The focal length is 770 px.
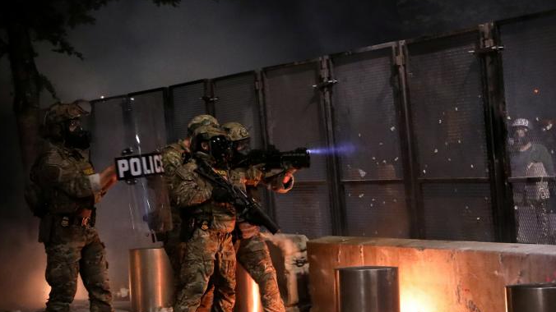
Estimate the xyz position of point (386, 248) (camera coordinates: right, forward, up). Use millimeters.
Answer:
(1104, 7823, -937)

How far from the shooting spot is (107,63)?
675 inches

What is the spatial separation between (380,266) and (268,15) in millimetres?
16081

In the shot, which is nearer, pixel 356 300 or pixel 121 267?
pixel 356 300

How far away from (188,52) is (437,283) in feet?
41.2

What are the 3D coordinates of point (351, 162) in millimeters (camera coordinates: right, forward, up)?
(879, 9217, -74)

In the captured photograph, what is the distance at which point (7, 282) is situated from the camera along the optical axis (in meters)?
13.8

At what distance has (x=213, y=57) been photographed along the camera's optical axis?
770 inches

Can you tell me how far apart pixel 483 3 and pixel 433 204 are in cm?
1525

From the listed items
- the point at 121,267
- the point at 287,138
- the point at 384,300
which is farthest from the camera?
the point at 121,267

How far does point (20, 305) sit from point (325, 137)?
651 centimetres

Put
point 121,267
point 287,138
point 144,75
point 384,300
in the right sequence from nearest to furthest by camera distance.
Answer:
point 384,300
point 287,138
point 121,267
point 144,75

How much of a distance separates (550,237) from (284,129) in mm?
3794

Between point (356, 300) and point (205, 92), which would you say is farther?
point (205, 92)

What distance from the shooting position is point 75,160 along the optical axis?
756cm

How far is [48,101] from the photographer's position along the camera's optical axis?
51.5 feet

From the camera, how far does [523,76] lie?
295 inches

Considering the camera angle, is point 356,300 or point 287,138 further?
point 287,138

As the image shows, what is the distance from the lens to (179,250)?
335 inches

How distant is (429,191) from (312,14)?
1605cm

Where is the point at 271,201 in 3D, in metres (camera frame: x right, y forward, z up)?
(-0.08, 10.35, -0.61)

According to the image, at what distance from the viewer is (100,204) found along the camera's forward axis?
12.9m

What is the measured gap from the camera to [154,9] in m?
18.3
